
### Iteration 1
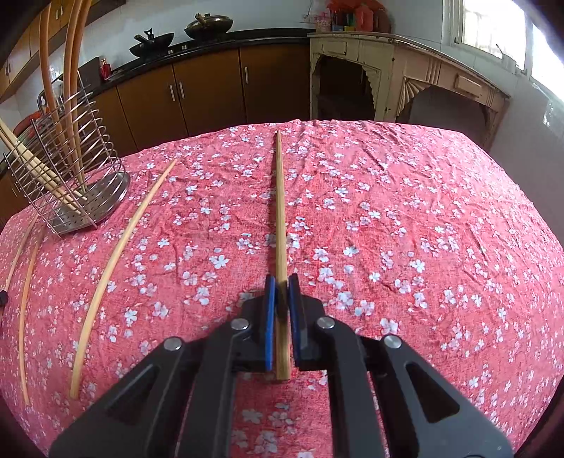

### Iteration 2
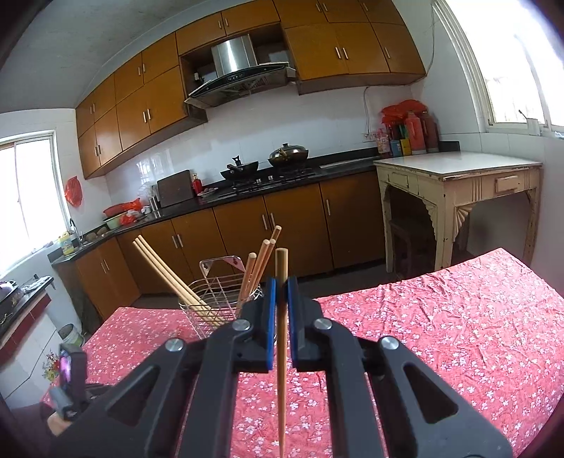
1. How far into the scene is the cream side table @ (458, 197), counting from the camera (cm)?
53.7
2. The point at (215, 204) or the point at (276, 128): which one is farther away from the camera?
point at (276, 128)
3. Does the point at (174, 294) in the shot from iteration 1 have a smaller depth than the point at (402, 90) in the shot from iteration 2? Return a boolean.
True
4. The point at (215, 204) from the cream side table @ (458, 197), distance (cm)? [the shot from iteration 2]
138.4
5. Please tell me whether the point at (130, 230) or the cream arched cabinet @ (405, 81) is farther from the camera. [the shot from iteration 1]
cream arched cabinet @ (405, 81)
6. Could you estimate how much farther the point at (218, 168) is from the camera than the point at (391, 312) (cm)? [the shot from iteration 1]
9.9
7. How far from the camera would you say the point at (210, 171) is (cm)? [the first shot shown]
20.9
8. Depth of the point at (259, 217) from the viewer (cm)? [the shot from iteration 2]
145.1
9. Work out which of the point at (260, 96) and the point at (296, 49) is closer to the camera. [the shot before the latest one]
point at (296, 49)
